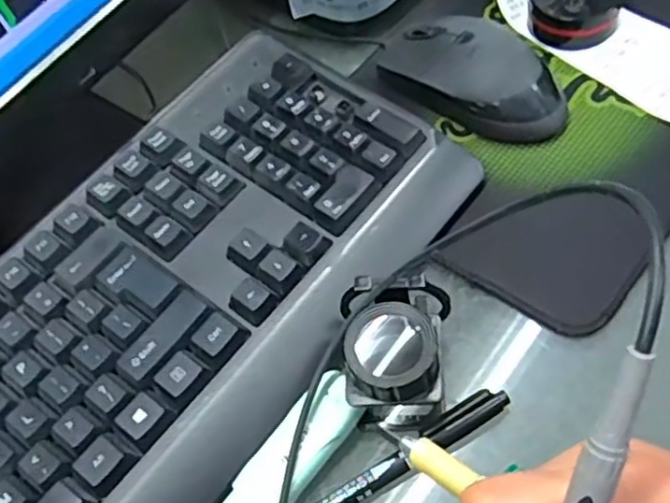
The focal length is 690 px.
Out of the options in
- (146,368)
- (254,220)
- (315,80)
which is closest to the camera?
(146,368)

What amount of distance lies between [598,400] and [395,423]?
0.301ft

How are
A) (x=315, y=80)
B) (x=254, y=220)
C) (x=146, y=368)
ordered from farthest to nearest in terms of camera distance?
(x=315, y=80)
(x=254, y=220)
(x=146, y=368)

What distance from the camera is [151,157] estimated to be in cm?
36.8

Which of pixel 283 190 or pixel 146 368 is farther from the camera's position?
pixel 283 190

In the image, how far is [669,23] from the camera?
41.4 centimetres

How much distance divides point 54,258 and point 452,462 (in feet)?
0.762

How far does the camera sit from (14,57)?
13.59 inches

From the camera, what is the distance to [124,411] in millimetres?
300

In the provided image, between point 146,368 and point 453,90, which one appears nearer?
point 146,368

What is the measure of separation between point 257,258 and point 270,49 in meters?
0.139

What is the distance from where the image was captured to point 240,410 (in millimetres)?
306

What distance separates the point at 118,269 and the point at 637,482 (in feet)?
0.824

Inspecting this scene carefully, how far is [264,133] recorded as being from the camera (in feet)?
1.215

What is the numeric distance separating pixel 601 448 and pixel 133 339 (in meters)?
0.227

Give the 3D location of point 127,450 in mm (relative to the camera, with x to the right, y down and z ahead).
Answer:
(-88, 86, 293)

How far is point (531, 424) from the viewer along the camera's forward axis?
0.298 meters

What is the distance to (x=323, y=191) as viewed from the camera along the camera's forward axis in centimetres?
35.1

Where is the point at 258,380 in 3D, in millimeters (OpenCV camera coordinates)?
(-34, 60, 312)

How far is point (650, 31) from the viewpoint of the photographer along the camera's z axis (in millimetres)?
412

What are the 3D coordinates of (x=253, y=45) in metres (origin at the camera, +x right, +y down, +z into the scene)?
(-0.045, -0.114, 0.405)

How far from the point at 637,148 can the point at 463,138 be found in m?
0.093
